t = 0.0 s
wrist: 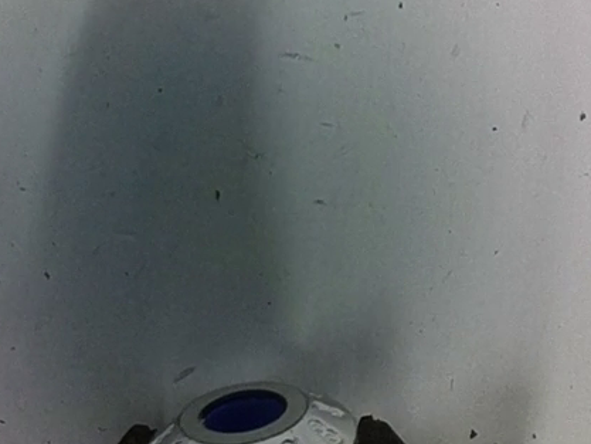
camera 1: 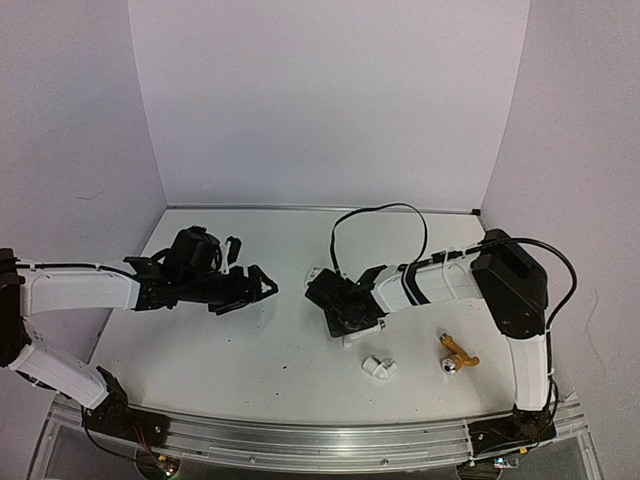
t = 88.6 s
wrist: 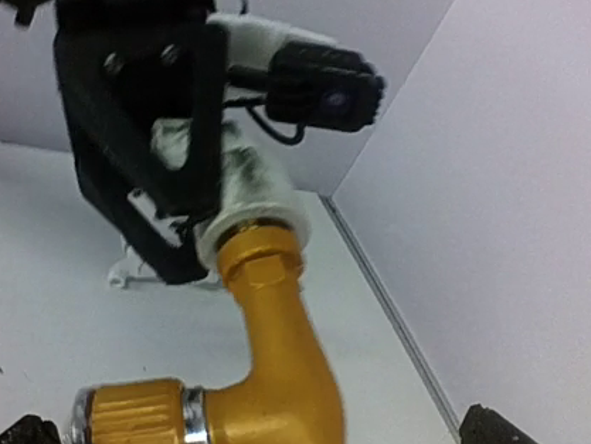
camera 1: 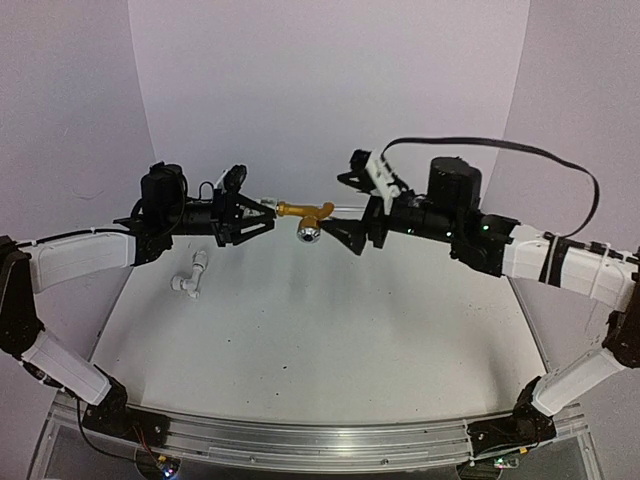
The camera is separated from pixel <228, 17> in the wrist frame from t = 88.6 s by 8 inches.
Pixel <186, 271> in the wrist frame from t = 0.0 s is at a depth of 4 inches.
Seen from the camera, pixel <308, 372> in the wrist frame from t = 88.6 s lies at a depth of 5 inches.
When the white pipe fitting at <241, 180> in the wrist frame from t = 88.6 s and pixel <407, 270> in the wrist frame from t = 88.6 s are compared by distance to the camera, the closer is the white pipe fitting at <241, 180> in the wrist frame from t = 88.6 s.
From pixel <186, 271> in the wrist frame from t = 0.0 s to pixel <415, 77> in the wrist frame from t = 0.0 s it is 3 inches.
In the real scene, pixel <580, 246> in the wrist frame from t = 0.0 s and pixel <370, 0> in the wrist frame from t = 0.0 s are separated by 4 inches, point to point.
